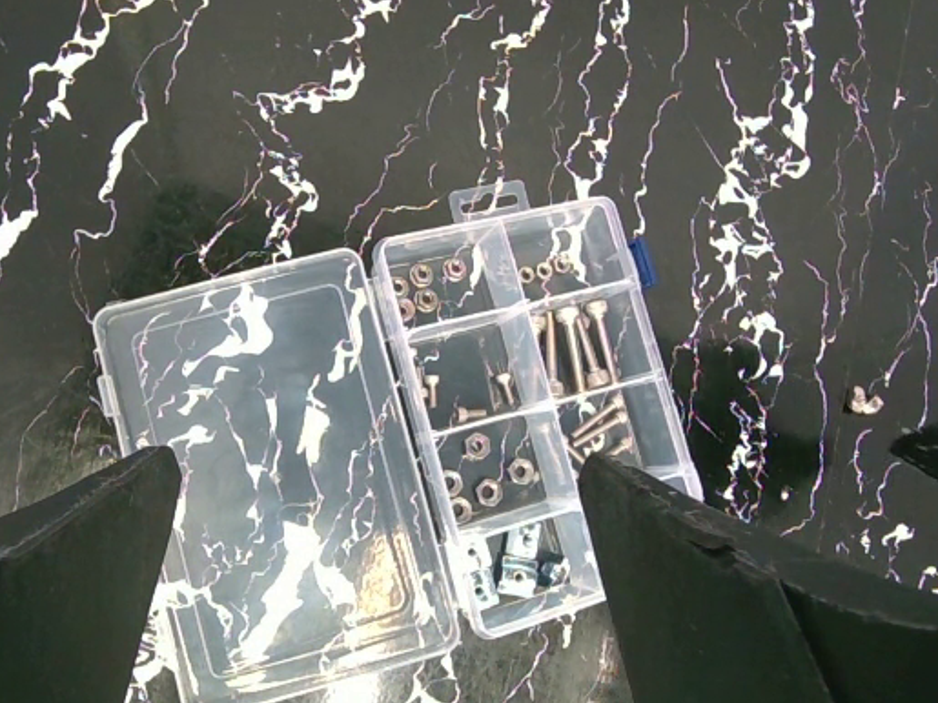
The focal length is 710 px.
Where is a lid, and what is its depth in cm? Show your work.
Pixel: (303, 561)
Opposite edges: (221, 278), (327, 684)
Size in pixels = √((327 − 221)² + (684 − 278)²) = 420 px
Physical size ≈ 21.1 cm
Distance from the camera = focal length × physical size / size in pixels = 710 × 21.1 / 420 = 35.7 cm
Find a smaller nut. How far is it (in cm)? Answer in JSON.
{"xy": [489, 492], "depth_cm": 37.7}
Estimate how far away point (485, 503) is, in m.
0.37
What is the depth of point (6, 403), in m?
0.34
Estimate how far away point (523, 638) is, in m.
0.37
